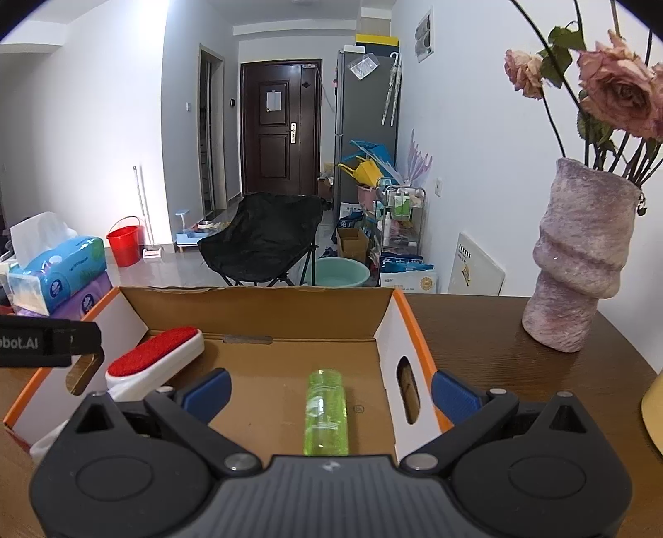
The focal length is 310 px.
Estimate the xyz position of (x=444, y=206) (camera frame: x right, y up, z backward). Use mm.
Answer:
(575, 474, -1468)

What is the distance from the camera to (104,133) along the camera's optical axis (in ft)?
6.091

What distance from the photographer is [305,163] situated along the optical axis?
13.634ft

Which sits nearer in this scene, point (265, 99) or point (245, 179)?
point (265, 99)

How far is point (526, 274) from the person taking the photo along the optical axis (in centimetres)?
79.6

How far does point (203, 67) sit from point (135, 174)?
1.685m

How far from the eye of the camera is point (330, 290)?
1.033ft

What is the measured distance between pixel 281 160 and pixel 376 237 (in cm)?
283.9

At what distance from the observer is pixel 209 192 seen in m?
3.309

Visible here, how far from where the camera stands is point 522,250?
2.683ft

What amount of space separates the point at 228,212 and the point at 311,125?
175.5cm

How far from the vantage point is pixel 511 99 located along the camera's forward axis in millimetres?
746

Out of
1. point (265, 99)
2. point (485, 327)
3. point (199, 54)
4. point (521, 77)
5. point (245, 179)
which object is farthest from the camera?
point (245, 179)

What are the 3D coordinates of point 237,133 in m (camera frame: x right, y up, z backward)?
(-1.369, 2.369, -3.820)

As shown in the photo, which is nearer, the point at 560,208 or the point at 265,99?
the point at 560,208

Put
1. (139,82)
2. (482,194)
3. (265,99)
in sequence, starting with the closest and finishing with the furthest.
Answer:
(482,194) < (139,82) < (265,99)

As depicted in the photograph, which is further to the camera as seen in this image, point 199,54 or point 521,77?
point 199,54

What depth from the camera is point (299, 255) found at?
1394 mm

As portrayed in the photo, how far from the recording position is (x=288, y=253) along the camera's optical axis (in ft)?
4.696

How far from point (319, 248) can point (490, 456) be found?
257.2cm

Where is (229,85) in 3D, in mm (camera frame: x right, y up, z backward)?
(-1380, 2852, -3221)

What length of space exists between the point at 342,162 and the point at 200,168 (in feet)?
5.343

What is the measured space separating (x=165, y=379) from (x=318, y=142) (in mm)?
4411
